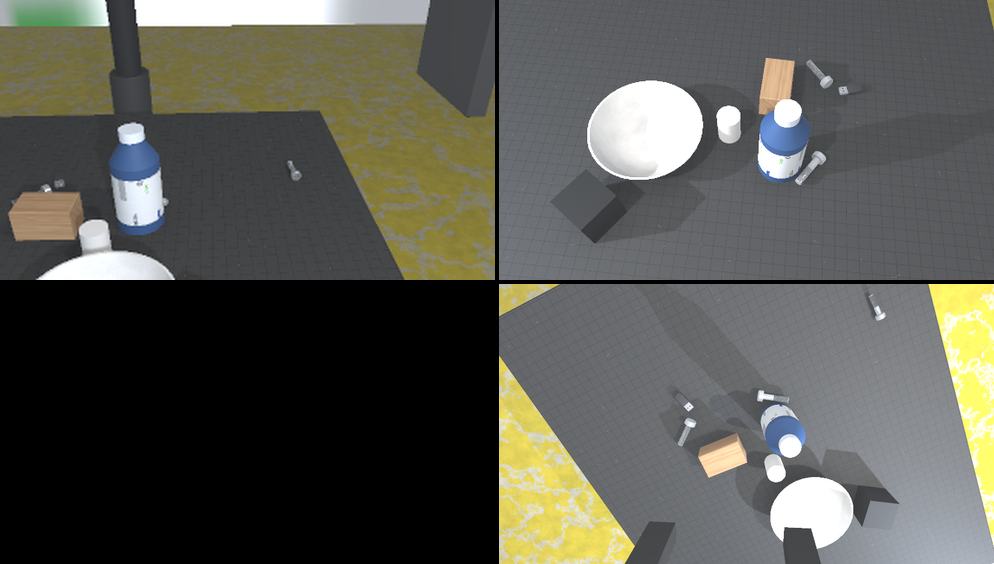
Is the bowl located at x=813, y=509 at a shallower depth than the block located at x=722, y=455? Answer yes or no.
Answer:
no
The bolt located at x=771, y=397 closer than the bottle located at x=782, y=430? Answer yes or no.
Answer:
no
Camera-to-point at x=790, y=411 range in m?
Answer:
0.512 m
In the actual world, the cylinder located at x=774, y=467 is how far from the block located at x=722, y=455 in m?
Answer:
0.091 m
